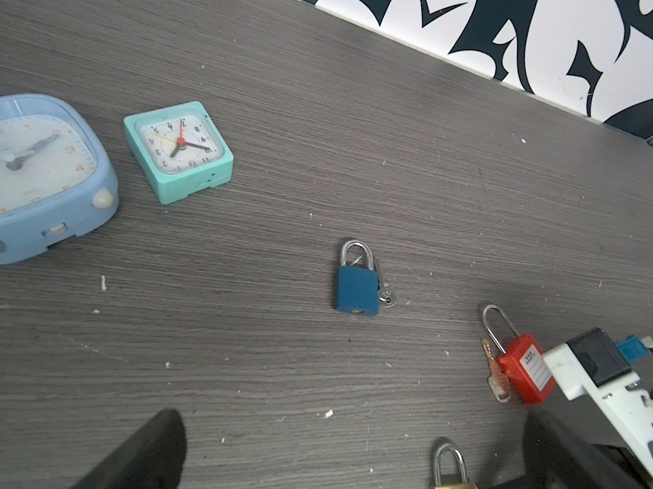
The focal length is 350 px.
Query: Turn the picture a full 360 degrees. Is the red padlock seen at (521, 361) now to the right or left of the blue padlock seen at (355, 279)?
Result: right
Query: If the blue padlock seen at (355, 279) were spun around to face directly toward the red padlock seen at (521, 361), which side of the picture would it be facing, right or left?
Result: right
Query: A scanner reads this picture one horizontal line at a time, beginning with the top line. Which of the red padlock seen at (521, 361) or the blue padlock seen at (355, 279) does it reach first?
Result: the blue padlock
